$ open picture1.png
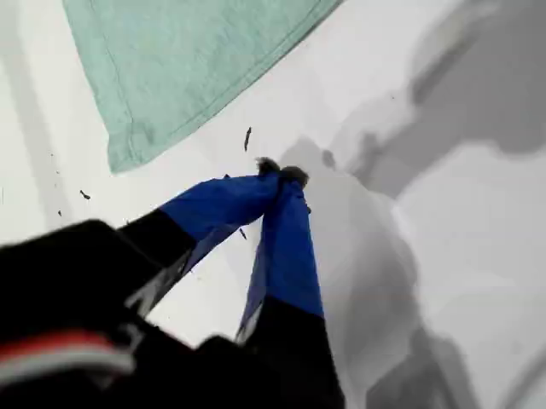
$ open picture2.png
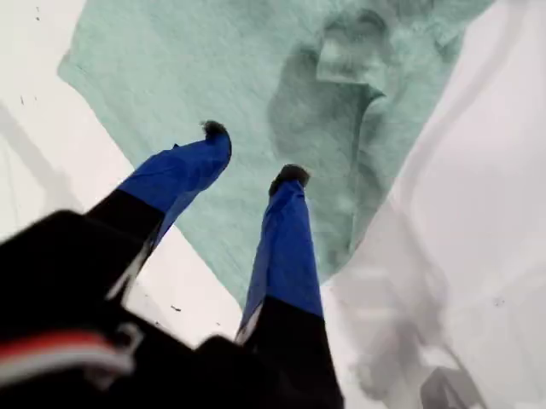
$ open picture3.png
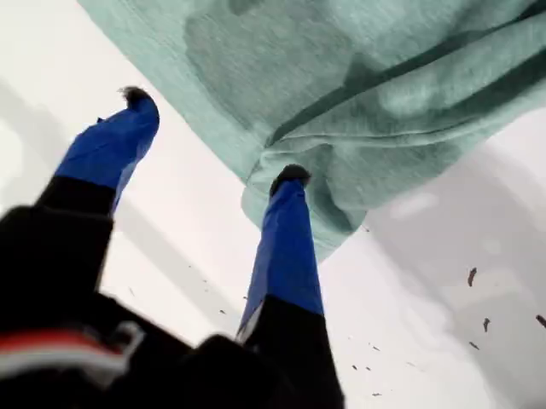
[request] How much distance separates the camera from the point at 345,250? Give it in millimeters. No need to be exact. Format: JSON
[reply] {"result_mm": 207}
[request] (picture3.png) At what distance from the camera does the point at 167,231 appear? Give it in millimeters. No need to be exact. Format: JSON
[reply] {"result_mm": 257}
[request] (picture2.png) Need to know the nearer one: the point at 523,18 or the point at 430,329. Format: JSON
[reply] {"result": "point at 523,18"}
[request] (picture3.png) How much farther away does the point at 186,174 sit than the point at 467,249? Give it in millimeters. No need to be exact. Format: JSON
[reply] {"result_mm": 43}
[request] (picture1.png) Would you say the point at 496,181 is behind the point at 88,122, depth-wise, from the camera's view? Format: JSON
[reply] {"result": false}
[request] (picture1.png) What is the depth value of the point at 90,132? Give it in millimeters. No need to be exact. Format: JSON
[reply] {"result_mm": 264}
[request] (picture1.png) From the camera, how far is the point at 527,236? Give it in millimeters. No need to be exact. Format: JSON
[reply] {"result_mm": 128}
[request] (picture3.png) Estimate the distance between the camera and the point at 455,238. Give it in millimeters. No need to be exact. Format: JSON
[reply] {"result_mm": 178}
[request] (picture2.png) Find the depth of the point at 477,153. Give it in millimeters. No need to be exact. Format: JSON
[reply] {"result_mm": 227}
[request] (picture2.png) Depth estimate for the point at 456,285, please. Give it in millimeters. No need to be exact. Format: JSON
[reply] {"result_mm": 255}
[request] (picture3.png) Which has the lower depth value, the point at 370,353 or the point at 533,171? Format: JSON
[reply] {"result": "point at 533,171"}
